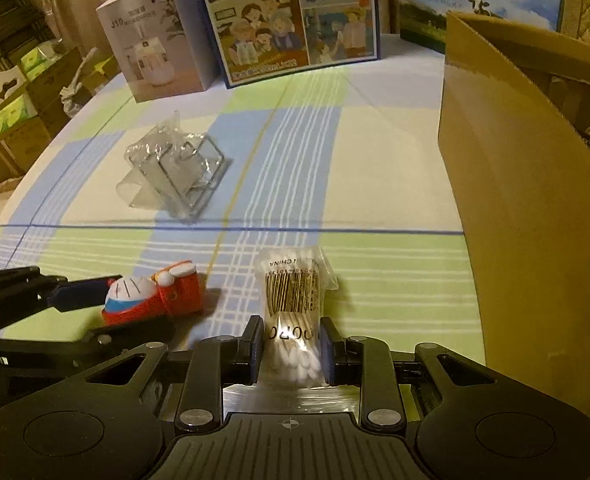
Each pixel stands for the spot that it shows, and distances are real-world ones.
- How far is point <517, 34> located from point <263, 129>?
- 266 mm
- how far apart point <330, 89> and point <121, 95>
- 392 mm
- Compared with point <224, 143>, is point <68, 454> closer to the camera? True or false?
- true
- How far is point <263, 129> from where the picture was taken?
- 328 mm
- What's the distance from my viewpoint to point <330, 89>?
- 365 mm
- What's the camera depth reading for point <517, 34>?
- 166 mm
